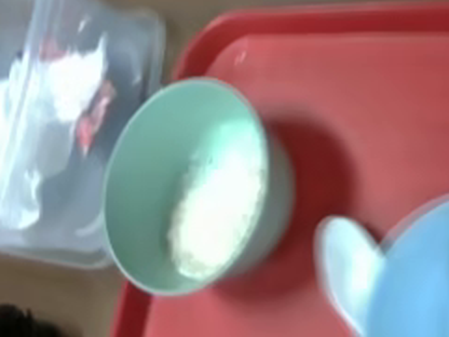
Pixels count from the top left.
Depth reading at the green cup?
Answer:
About 37.6 centimetres
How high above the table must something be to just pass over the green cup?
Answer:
About 4.3 centimetres
